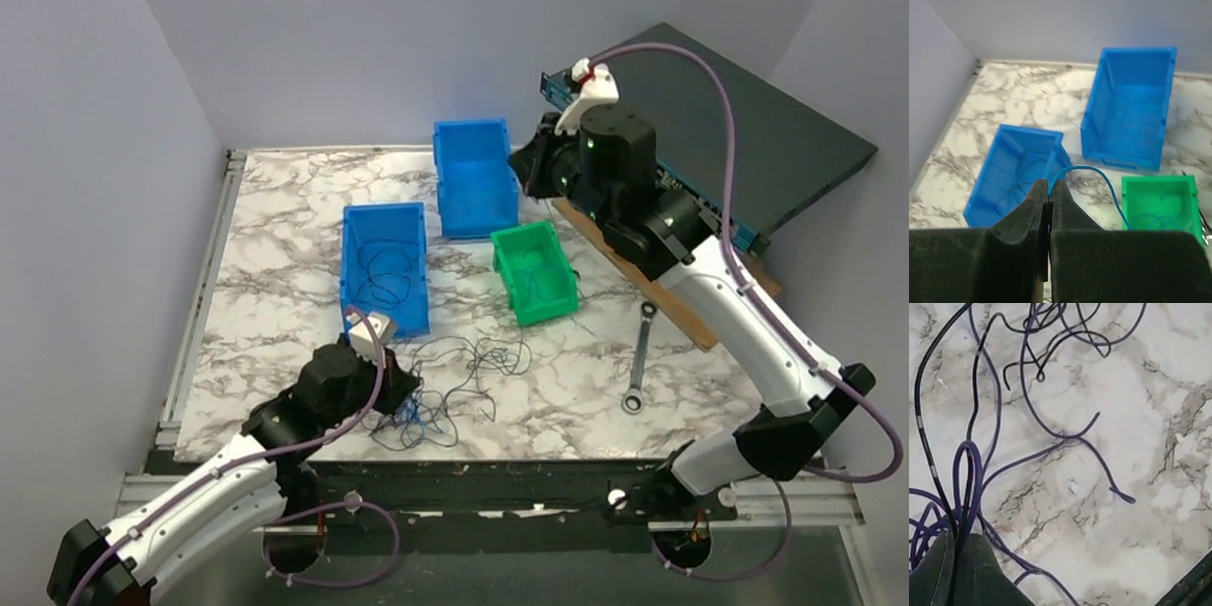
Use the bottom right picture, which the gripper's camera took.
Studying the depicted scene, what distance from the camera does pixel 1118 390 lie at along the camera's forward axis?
1.020ft

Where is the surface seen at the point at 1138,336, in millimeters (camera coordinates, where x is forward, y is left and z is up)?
(331, -50, 78)

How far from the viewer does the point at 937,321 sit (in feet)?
0.829

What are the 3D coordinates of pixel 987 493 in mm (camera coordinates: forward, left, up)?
(245, 38, -21)

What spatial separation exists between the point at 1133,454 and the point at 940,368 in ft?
0.429

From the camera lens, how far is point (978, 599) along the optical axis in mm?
87

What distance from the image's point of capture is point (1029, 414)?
0.888ft

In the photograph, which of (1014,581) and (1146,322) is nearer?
(1014,581)

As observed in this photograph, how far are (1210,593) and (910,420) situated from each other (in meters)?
0.217

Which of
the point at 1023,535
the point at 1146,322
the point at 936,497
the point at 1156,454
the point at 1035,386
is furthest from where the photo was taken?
the point at 1146,322

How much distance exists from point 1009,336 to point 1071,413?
0.058 metres

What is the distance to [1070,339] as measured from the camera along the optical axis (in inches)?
11.78

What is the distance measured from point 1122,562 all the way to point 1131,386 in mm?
113

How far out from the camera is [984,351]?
264mm

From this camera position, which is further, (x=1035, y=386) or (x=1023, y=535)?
(x=1035, y=386)

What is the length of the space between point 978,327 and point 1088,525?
0.129 m

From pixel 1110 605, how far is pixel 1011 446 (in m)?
0.106

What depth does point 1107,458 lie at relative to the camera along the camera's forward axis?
0.294 meters

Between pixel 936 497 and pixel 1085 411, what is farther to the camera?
pixel 1085 411

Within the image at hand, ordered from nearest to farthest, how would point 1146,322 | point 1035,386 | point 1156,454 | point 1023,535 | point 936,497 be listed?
point 936,497 < point 1023,535 < point 1035,386 < point 1156,454 < point 1146,322

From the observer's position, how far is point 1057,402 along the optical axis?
11.15 inches

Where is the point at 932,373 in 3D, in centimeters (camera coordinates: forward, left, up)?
(24.4, 6.7, 4.3)

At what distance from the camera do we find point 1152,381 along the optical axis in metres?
0.328
